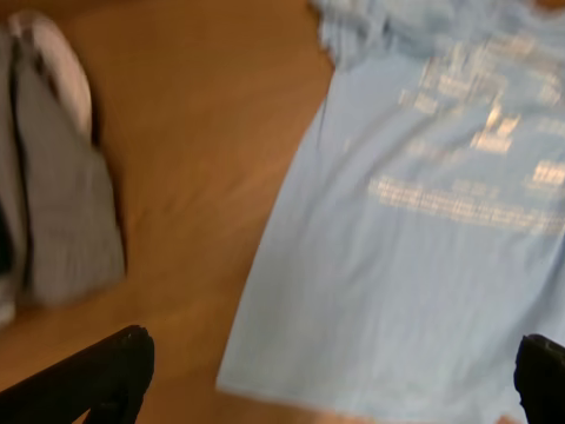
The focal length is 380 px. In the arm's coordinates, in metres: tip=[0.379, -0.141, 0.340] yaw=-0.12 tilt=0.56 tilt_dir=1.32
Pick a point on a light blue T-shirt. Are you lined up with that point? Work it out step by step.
Light blue T-shirt: at (465, 230)
Spot straight below the gripper: (310, 272)
Offset right in the picture ≈ 0.185 m
Offset up in the picture ≈ 0.052 m
Picture right, in the arm's axes = (cos(yaw), sin(yaw)) = (cos(-0.12), sin(-0.12)) = (0.993, -0.120)
Picture up, in the arm's axes = (-sin(yaw), cos(yaw)) = (0.120, 0.993)
Move = offset right × picture right + offset up × picture up = 0.185 × (0.993, -0.120) + 0.052 × (0.120, 0.993) = (0.190, 0.029) m
Goal = tip + move = (0.379, -0.141) + (0.190, 0.029) = (0.569, -0.112) m
Distance to move = √(0.190² + 0.029²) = 0.192 m
Lined up (within 0.02 m)? 0.192 ≥ 0.02, so no
